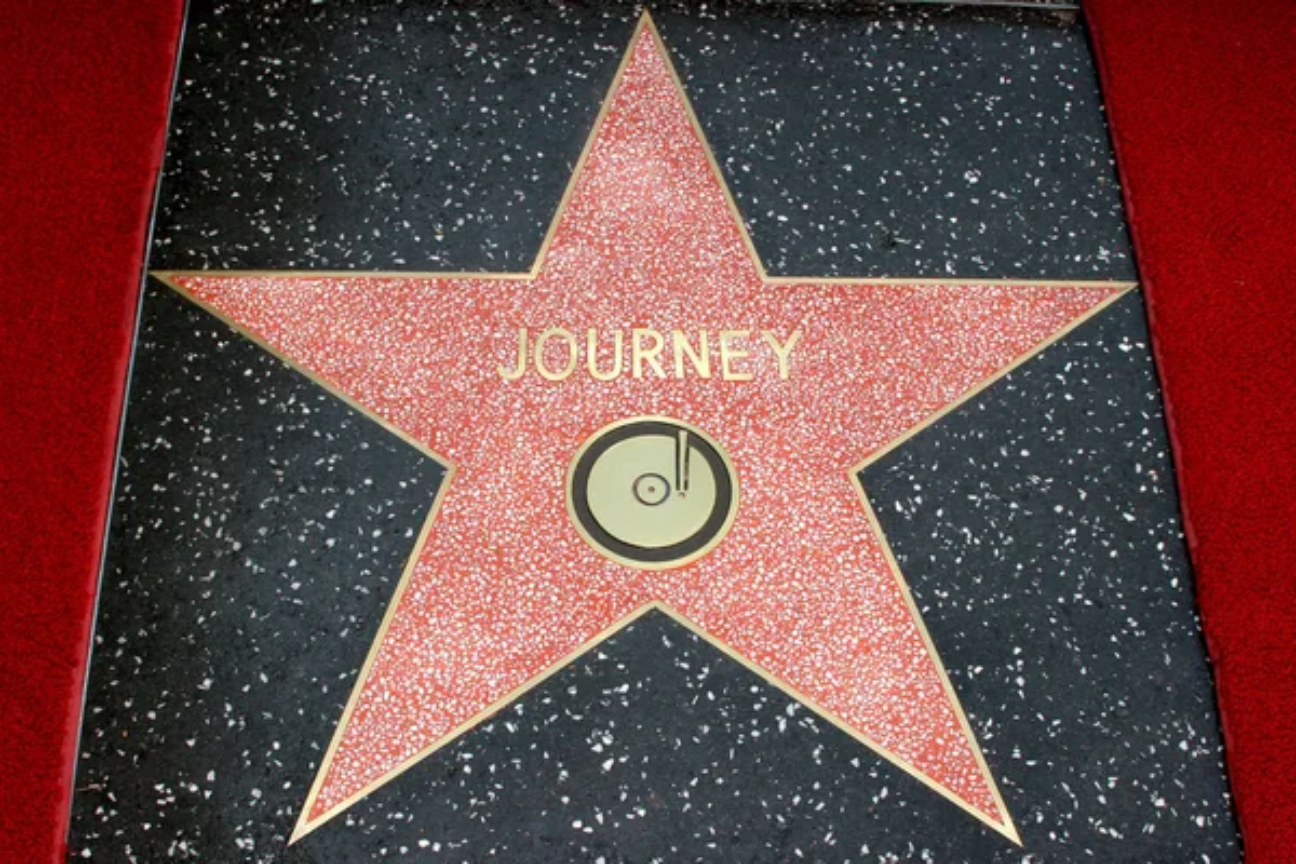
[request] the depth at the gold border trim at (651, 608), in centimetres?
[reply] ~154.4 cm
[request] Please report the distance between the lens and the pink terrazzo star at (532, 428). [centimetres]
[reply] ~159.6 cm
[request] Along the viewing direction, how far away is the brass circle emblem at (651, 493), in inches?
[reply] ~62.1 in
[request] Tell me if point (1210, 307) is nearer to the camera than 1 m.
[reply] Nope
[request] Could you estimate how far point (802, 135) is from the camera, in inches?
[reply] ~68.0 in
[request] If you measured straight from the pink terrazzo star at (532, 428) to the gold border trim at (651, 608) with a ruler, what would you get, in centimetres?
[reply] ~19.9 cm
